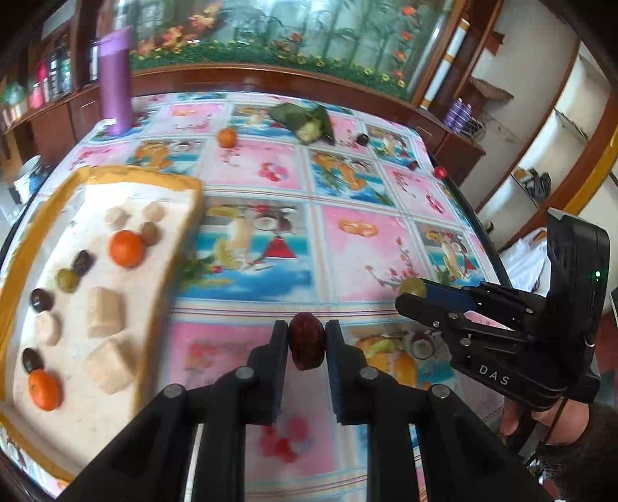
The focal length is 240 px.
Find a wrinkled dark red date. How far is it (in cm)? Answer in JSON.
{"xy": [306, 340], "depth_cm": 11.1}
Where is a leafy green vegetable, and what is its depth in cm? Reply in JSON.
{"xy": [309, 125], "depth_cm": 34.7}
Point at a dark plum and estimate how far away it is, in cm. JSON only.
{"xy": [362, 139], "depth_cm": 41.3}
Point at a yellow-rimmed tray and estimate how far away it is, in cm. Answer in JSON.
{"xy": [181, 183], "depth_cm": 20.9}
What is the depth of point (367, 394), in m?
0.07
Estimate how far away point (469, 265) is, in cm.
30.4
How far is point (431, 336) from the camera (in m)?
0.22
